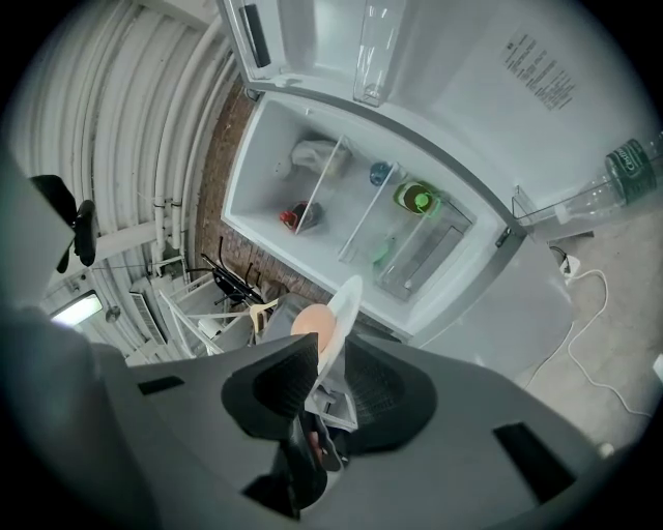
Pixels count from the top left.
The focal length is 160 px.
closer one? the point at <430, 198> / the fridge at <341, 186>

point at <430, 198>

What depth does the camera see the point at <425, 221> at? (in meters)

0.436

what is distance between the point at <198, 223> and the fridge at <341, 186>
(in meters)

1.629

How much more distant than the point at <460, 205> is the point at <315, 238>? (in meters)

0.304

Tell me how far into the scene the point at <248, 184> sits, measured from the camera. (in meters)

0.501

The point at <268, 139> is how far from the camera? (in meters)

0.442

